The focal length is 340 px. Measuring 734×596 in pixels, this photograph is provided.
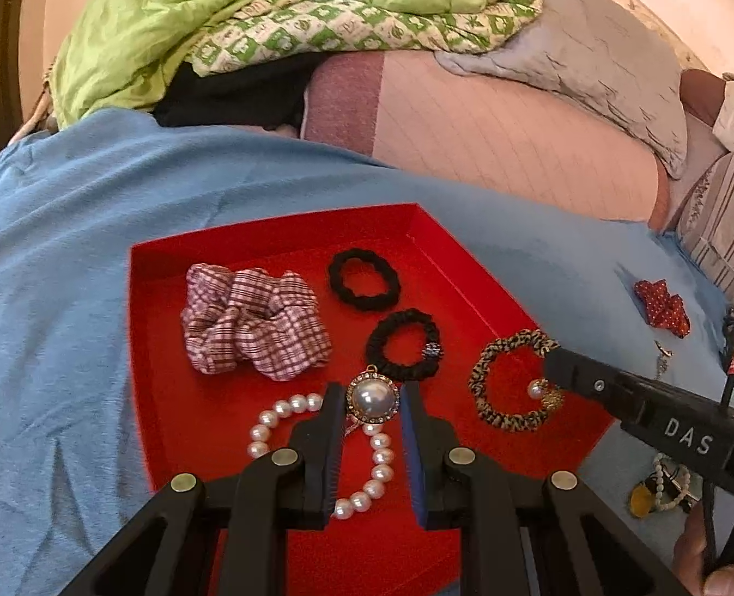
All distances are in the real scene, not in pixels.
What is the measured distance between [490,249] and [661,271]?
397 mm

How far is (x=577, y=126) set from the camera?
448 mm

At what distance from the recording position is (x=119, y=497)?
0.351ft

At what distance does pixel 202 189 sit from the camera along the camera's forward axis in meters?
0.29

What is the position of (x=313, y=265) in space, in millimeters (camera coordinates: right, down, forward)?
(-40, -24, 249)

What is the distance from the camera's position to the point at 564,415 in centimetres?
19.0

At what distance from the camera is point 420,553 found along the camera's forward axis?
12.2 cm

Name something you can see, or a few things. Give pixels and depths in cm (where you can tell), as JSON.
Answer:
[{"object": "plaid scrunchie", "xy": [253, 320], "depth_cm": 16.8}, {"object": "leopard-print scrunchie", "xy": [510, 380], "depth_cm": 20.8}, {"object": "red tray", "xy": [169, 366], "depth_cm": 16.5}, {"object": "round pearl brooch", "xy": [373, 398], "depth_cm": 11.5}, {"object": "pearl bracelet", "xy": [382, 456]}]

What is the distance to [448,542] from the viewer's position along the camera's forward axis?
12.7cm

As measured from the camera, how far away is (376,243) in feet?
0.93

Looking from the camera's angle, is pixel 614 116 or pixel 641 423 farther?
pixel 614 116

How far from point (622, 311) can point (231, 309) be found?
0.39 metres

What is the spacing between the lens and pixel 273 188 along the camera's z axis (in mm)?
320

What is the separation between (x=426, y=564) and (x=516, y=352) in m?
0.16

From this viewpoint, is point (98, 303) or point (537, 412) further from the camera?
point (98, 303)

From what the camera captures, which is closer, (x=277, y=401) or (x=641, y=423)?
(x=641, y=423)

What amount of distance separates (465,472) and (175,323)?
18.6 centimetres

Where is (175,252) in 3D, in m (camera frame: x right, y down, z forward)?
(-0.130, -0.032, 0.199)
